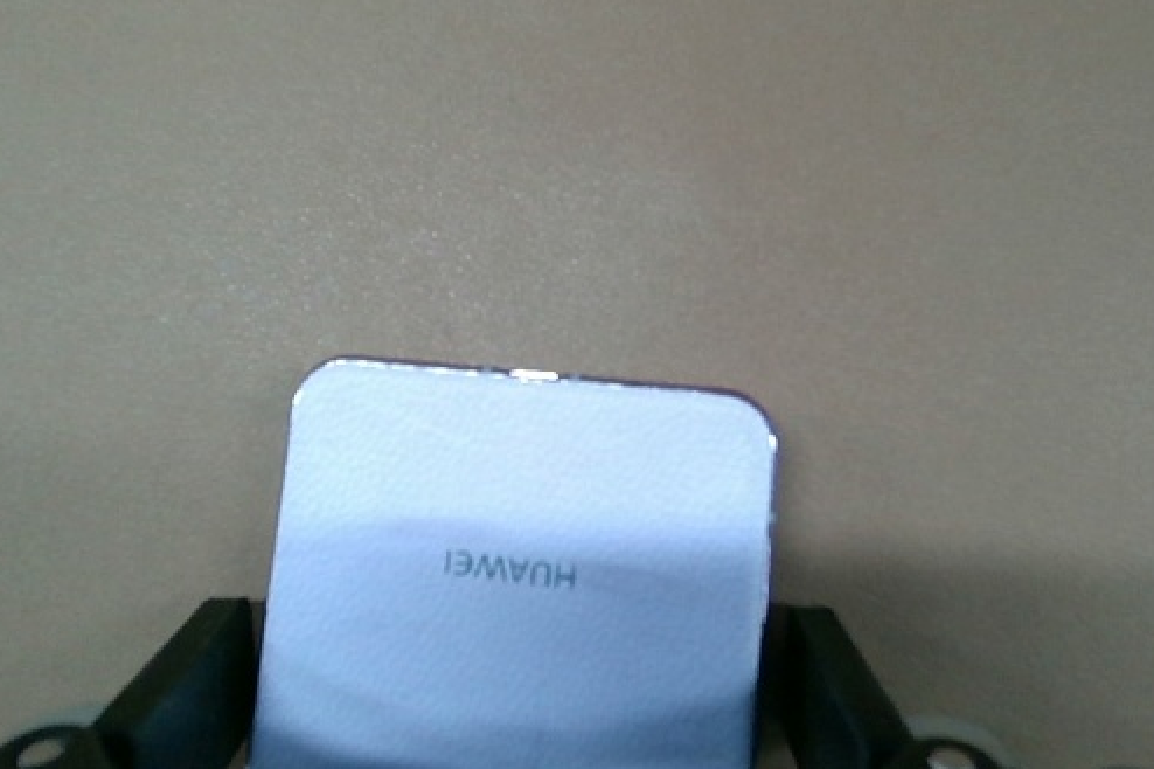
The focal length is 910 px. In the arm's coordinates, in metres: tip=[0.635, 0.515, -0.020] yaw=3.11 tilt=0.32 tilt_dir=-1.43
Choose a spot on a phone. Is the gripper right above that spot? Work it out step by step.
Phone: at (515, 601)
Spot straight below the gripper: (528, 627)
Gap right in the image ≈ 0.002 m
Gap up in the image ≈ 0.008 m
Image right, in the arm's axes = (cos(yaw), sin(yaw)) = (cos(3.11), sin(3.11)) = (-1.000, 0.032)
Image up, in the arm's axes = (-sin(yaw), cos(yaw)) = (-0.032, -1.000)
Move = gap right × image right + gap up × image up = 0.002 × (-1.000, 0.032) + 0.008 × (-0.032, -1.000) = (-0.002, -0.008) m
New position = tip + move = (0.635, 0.515) + (-0.002, -0.008) = (0.633, 0.507) m
Distance to move = √((-0.002)² + (-0.008)²) = 0.008 m
Lined up (within 0.02 m)? 0.008 < 0.02, so yes
